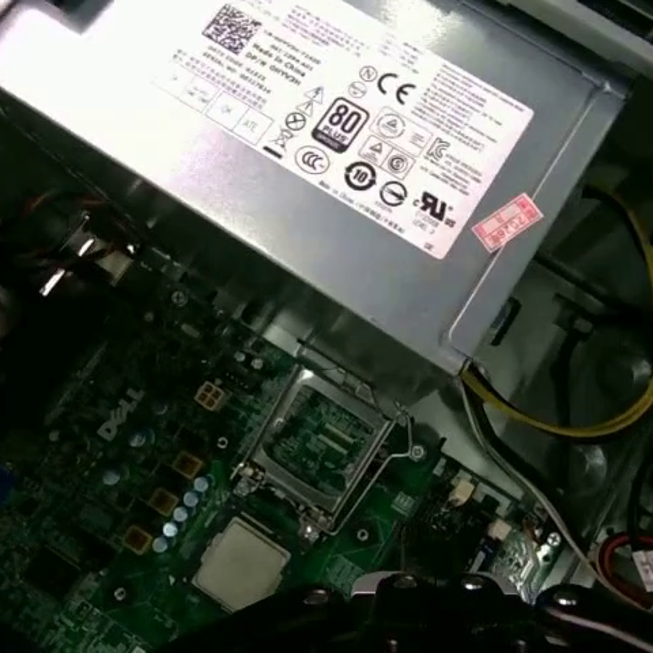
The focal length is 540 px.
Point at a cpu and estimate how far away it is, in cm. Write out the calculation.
Location: (241, 561)
Edges: (217, 601), (270, 531)
Apparent size = √((270 − 217)² + (601 − 531)²) = 88 px
Physical size ≈ 3.6 cm
Distance = focal length × physical size / apparent size = 540 × 3.6 / 88 = 22.1 cm
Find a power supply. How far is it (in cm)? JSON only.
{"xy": [304, 151], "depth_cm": 11.8}
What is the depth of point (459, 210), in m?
0.12
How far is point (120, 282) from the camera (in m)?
0.23
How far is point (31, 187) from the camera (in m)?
0.17
